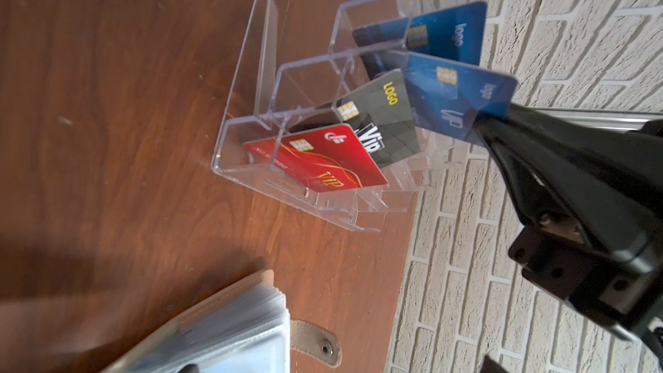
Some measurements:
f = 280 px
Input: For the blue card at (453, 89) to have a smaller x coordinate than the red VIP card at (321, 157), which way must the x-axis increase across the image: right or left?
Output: Left
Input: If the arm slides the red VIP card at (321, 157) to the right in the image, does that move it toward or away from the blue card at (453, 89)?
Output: Toward
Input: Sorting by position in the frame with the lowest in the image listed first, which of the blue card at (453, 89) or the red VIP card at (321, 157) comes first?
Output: The red VIP card
